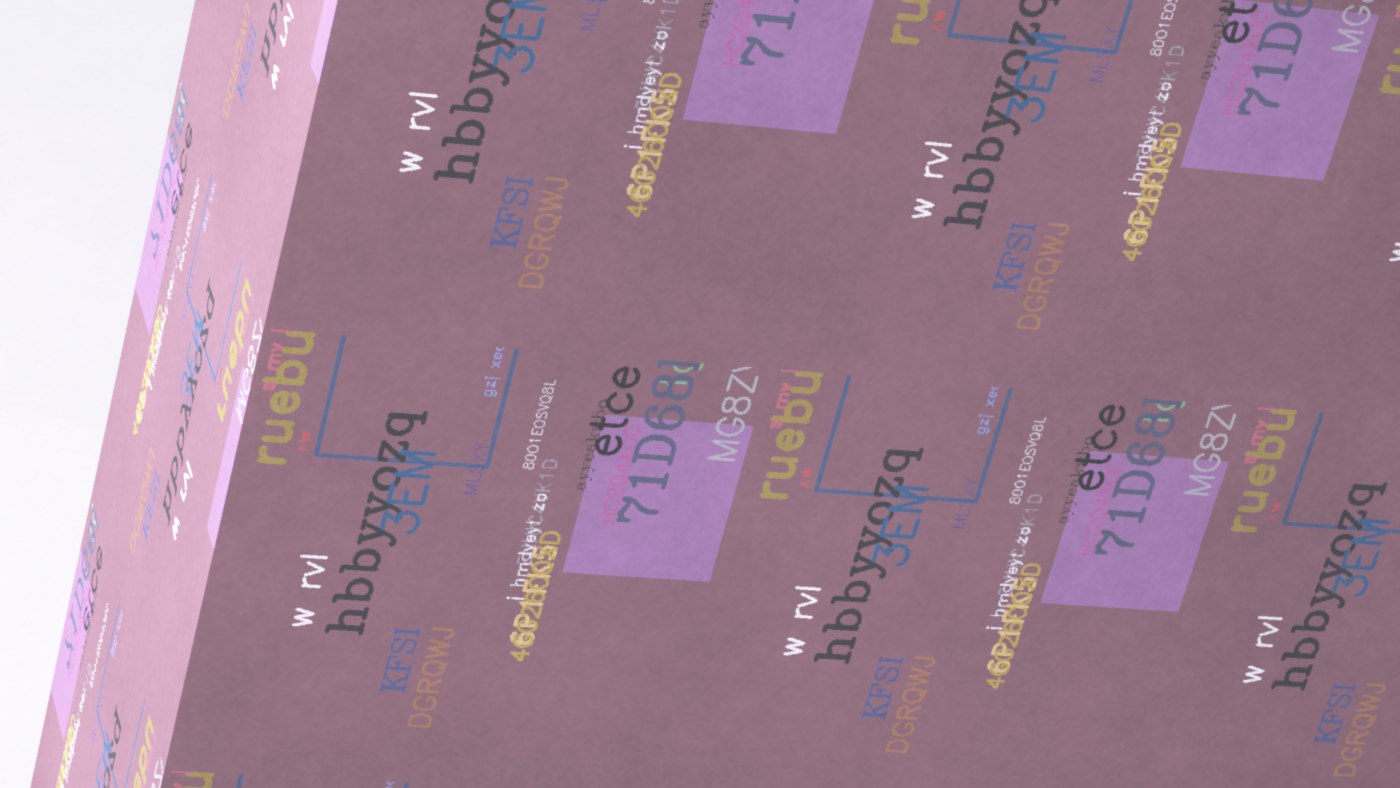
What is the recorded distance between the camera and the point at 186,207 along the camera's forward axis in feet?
2.032

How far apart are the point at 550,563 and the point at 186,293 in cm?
5.6

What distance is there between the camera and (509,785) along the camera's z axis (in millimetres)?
623

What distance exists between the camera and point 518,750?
2.036 feet

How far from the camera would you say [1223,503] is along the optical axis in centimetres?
62.7

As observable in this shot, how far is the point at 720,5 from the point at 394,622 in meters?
0.088

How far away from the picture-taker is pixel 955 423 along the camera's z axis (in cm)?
61.0

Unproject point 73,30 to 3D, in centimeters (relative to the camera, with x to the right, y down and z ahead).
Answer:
(-11.6, -6.8, 94.3)

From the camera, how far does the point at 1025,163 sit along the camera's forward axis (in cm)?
59.3

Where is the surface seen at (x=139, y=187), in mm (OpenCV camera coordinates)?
(-99, -37, 897)

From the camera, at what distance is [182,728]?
607mm

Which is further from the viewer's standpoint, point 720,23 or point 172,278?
point 172,278

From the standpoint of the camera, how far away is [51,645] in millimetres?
766

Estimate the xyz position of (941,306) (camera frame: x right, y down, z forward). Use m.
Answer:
(0.029, -0.010, 0.601)

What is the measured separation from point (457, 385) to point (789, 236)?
0.042m

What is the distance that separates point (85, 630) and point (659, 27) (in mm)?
134

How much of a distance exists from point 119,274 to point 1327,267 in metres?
0.311

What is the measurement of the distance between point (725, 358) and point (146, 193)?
0.317 meters

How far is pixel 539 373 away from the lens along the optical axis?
1.942ft
